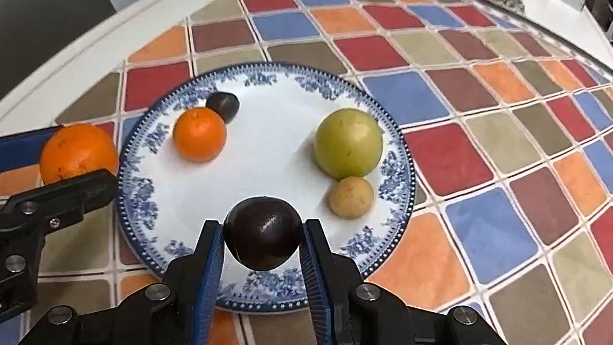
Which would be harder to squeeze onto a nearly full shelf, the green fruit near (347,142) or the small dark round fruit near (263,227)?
the green fruit

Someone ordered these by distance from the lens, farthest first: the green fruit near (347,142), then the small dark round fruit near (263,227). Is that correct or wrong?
correct

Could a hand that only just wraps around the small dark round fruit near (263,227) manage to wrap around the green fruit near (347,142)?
no

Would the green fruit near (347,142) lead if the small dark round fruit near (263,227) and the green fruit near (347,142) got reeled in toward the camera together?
no

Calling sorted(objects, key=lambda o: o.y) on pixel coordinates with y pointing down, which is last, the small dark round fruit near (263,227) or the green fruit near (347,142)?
the small dark round fruit

